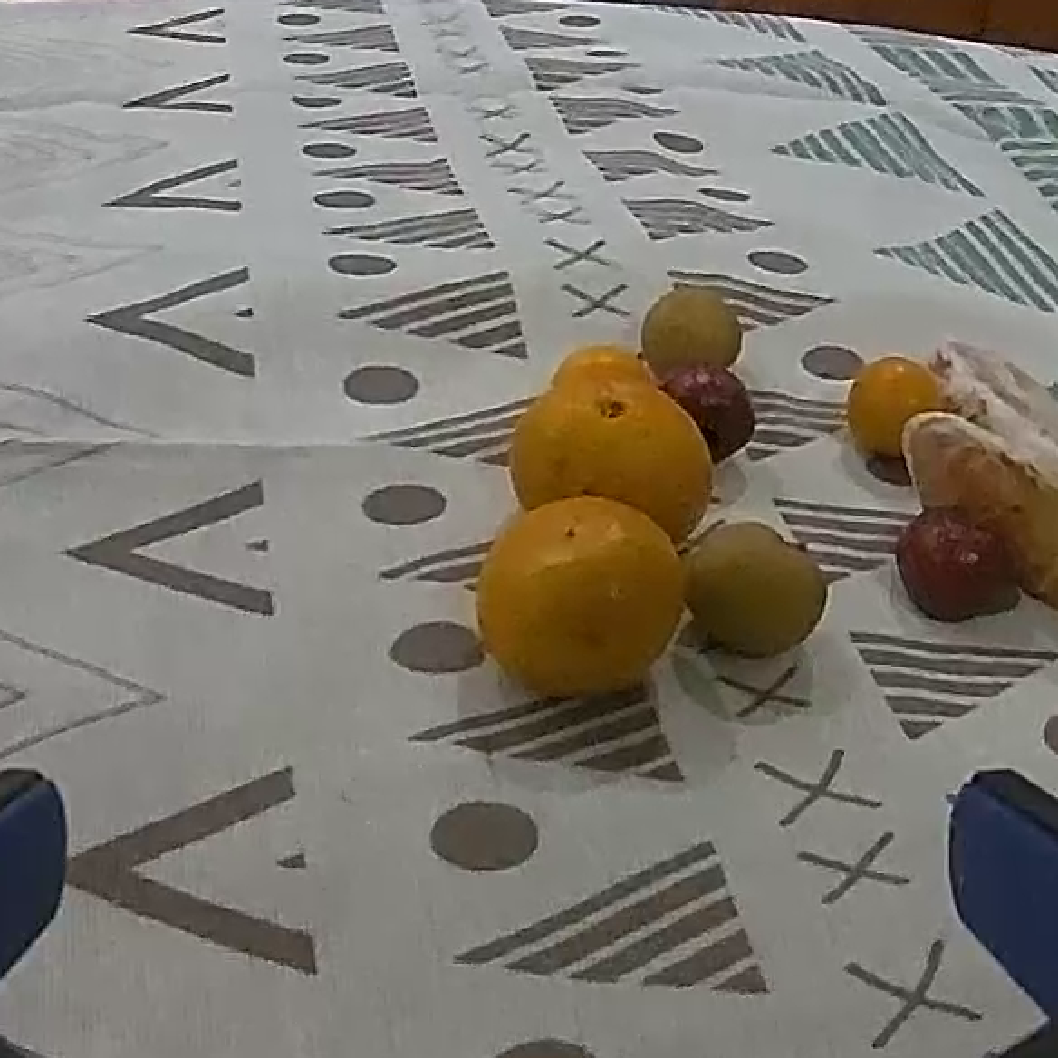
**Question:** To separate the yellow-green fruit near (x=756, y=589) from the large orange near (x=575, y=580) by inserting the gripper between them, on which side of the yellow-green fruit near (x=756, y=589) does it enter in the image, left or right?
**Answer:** left

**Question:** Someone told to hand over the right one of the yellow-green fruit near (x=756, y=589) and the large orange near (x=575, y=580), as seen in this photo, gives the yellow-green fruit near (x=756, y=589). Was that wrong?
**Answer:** no

